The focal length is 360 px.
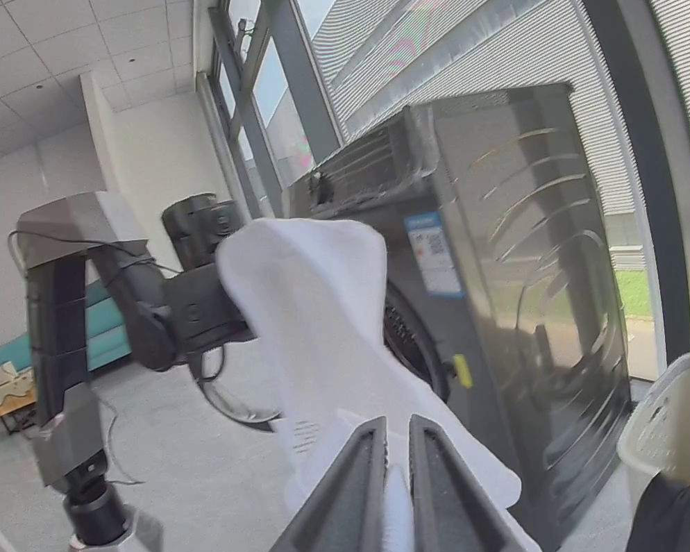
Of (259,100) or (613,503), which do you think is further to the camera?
(259,100)

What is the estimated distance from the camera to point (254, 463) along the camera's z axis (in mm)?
1319

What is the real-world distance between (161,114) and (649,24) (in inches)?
209.03

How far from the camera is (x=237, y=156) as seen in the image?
4.460m

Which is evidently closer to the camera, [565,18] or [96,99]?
[565,18]

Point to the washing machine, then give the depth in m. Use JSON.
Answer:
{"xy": [511, 227], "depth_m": 0.452}

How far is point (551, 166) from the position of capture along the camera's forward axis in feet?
1.580

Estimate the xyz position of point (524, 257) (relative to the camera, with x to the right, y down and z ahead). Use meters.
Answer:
(0.249, -0.023, 0.464)

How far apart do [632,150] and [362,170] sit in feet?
1.534

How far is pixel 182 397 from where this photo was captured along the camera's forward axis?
94.62 inches

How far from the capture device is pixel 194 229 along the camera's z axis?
34.2cm

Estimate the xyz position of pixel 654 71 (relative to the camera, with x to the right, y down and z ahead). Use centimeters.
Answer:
(52.3, -34.2, 41.3)

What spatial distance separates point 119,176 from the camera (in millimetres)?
3734

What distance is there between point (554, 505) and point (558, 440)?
0.150 m

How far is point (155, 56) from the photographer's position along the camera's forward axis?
11.195 ft

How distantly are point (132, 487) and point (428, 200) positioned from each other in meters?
1.821

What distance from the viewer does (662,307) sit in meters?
0.523

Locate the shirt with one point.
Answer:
(318, 313)

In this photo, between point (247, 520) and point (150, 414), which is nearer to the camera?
point (247, 520)
